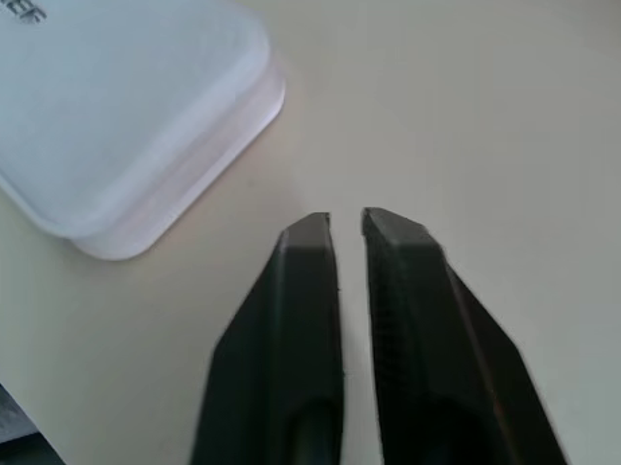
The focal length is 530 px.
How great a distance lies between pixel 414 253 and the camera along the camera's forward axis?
0.240ft

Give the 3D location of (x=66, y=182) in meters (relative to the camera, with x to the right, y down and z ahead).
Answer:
(-0.059, -0.012, 0.126)

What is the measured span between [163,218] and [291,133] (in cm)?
4.2

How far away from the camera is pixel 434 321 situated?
64 mm

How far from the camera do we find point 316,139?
147 millimetres

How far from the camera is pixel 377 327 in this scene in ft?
0.28

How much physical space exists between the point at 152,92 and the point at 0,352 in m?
0.08

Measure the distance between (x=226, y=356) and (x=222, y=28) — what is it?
0.317 feet

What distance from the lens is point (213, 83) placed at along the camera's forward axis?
0.420ft

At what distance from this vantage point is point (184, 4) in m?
0.14

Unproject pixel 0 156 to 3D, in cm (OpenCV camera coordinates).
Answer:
(-7.9, -1.9, 13.2)

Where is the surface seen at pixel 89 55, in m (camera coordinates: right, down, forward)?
(-0.059, -0.048, 0.138)

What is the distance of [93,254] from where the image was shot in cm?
13.6

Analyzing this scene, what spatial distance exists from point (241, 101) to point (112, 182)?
0.122ft

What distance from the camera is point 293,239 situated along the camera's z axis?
76 mm

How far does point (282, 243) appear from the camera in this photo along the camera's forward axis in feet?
0.25

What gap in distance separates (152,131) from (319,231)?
6.6cm

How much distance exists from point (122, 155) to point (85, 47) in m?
0.04
